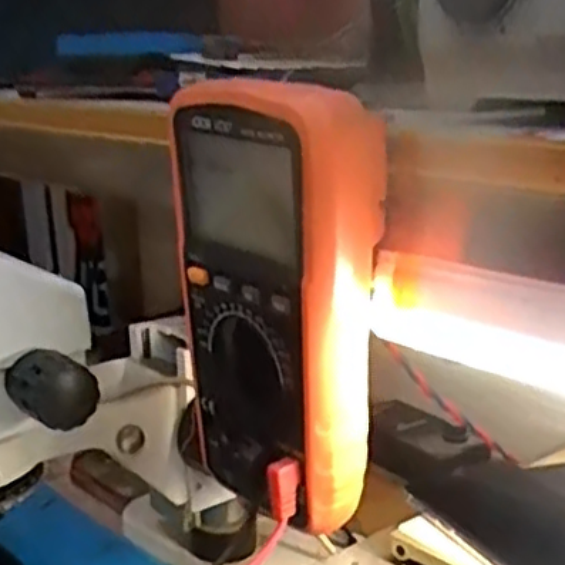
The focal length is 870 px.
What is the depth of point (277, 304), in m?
0.333
